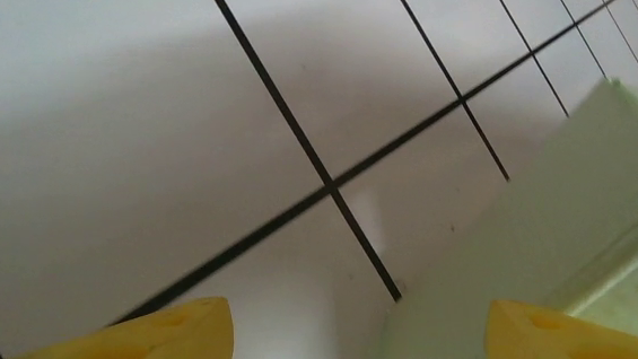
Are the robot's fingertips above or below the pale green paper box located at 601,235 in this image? below
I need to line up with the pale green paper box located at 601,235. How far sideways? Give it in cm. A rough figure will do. 5 to the right
